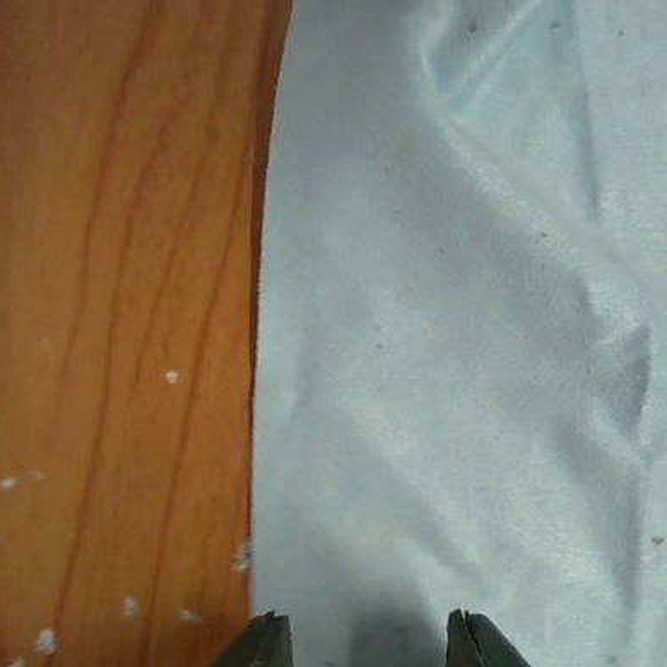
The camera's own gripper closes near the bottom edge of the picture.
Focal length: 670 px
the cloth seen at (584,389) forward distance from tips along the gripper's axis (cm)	3.2
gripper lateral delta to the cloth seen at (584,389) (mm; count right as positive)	+36
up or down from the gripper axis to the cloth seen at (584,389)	up
